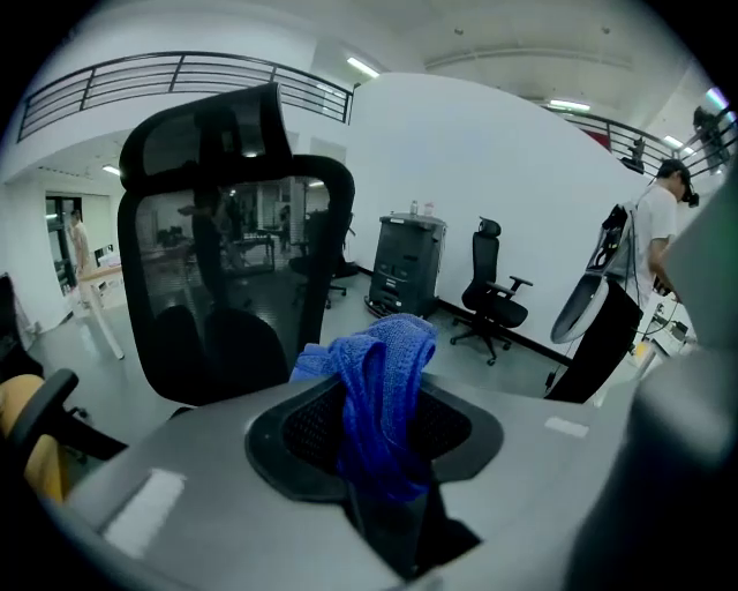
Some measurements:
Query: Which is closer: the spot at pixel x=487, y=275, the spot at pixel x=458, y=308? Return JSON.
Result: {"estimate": "spot at pixel x=487, y=275"}
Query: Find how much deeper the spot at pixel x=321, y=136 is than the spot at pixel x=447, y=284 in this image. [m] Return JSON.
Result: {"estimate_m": 0.33}
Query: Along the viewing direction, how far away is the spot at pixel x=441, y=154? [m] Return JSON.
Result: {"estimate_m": 1.69}
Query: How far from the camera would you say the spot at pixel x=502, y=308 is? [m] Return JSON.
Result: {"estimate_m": 1.30}
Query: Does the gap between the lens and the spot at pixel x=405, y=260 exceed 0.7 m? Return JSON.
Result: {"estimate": true}
